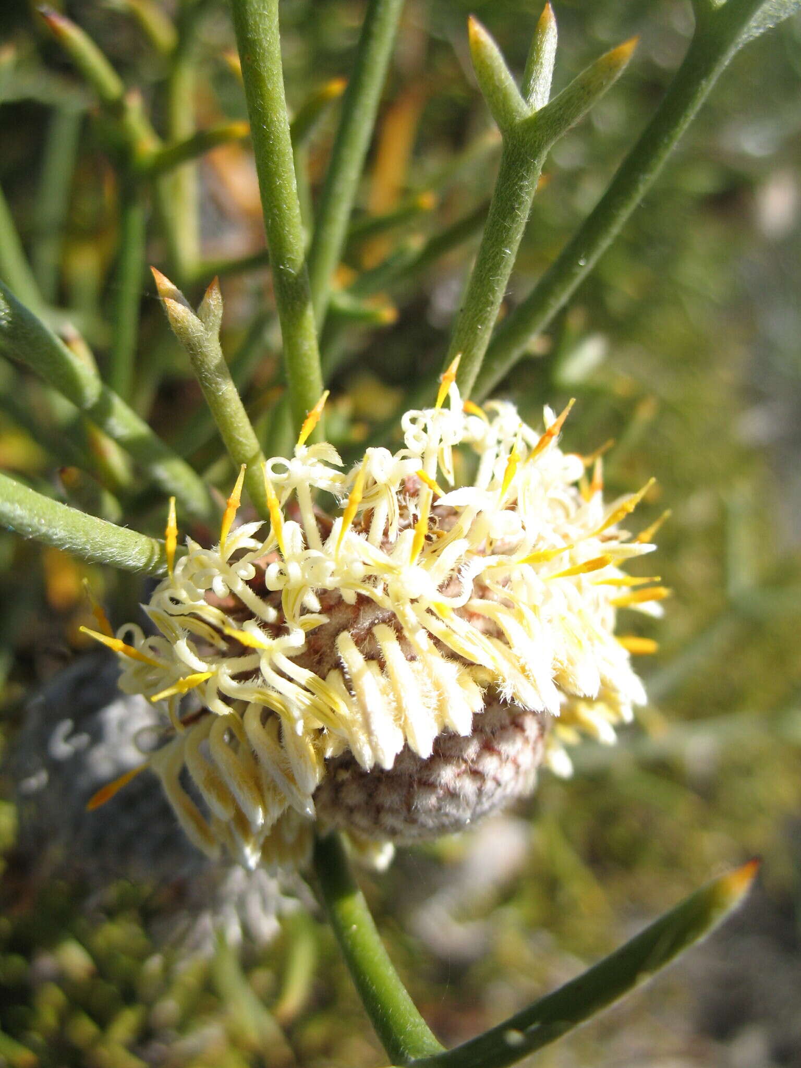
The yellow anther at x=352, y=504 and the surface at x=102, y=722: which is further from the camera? surface at x=102, y=722
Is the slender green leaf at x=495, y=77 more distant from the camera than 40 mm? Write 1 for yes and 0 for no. 1
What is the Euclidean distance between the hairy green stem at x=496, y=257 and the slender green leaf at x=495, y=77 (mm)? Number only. 11
